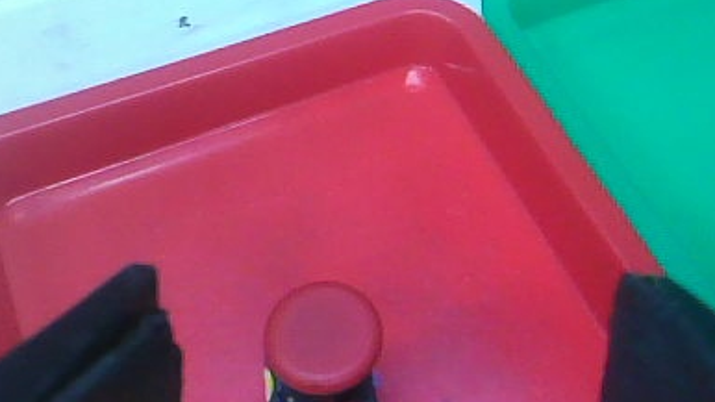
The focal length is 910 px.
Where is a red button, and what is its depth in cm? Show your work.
Pixel: (321, 328)
Edge pixels: (265, 338), (380, 338)
Span in the image = 380 − 265 = 115 px
Actual span ≈ 3.6 cm
Depth = focal length × actual span / span in the image = 910 × 3.6 / 115 = 28.5 cm
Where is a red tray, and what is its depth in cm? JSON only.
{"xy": [371, 149], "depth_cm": 42.7}
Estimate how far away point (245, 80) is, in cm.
42.1
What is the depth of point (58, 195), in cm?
40.2
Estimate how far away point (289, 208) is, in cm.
40.5
